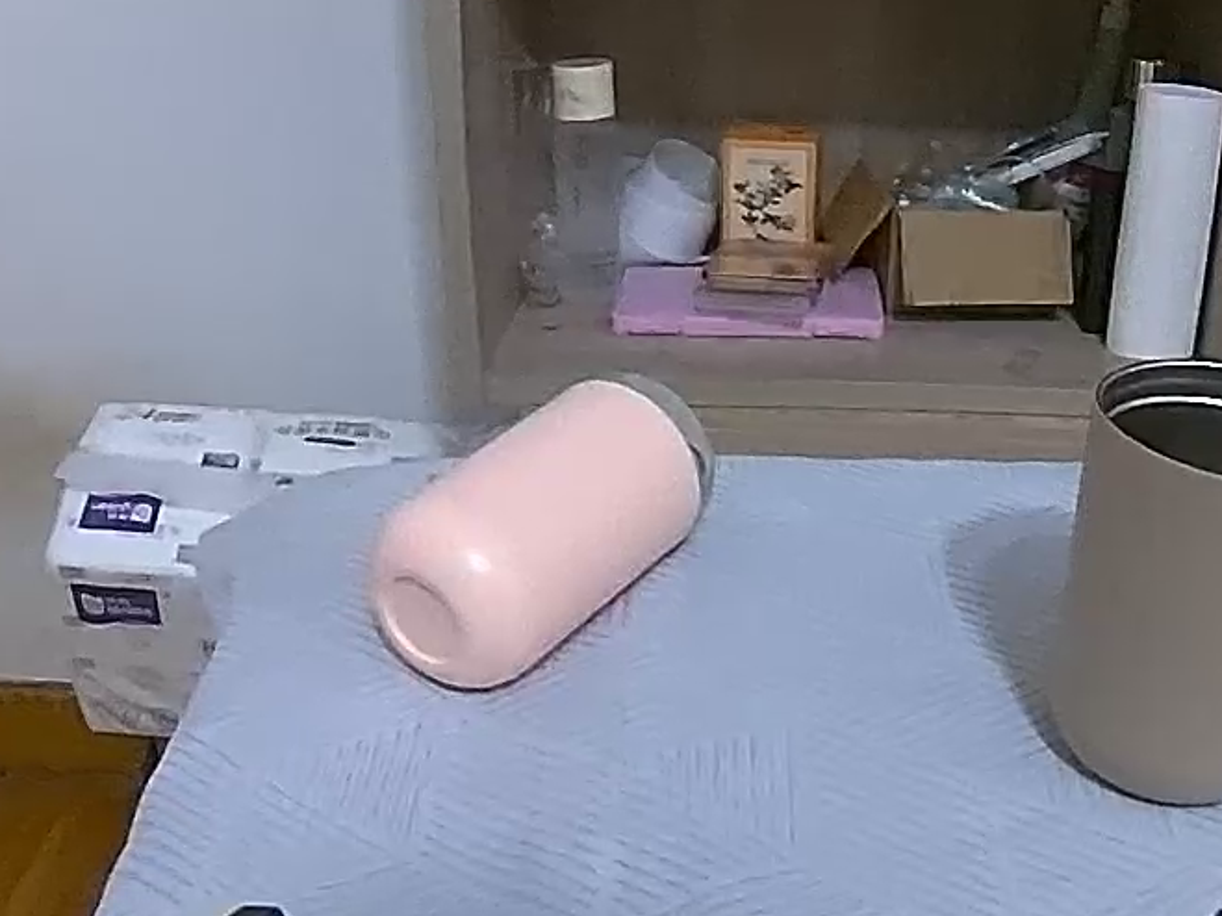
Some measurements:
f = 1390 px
<question>Looking at a see-through print of this image from the printed side, is the taupe cup near (1145, 696) to the right or left of the pink cup near (557, 512)?</question>
<answer>Right</answer>
<question>Cropping in from just one edge, from which edge, top or bottom, would the pink cup near (557, 512) survive longer than the taupe cup near (1145, 696)?</question>
<answer>Bottom</answer>
<question>Is the taupe cup near (1145, 696) lost if only the right half of the frame is kept?</question>
<answer>No</answer>
